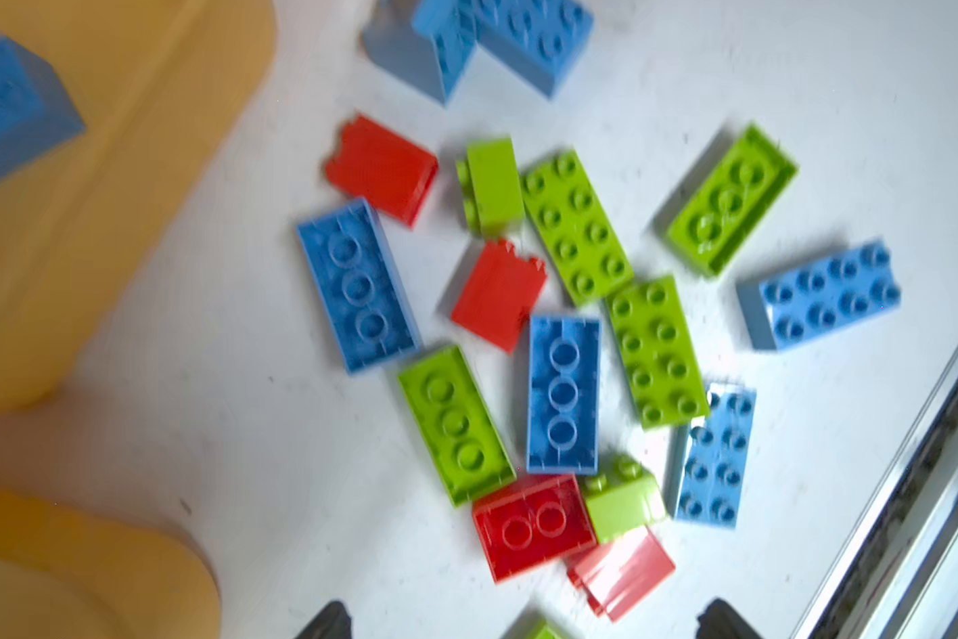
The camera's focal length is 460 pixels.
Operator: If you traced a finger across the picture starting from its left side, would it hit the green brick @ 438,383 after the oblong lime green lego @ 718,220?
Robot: No
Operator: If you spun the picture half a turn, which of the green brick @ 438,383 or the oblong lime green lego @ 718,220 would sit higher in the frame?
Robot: The green brick
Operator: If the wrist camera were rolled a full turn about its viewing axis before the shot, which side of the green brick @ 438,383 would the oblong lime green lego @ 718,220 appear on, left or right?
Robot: Right
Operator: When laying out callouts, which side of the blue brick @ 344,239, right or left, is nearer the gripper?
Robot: Right
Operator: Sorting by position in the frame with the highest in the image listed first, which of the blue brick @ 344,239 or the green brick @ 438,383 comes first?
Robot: The blue brick
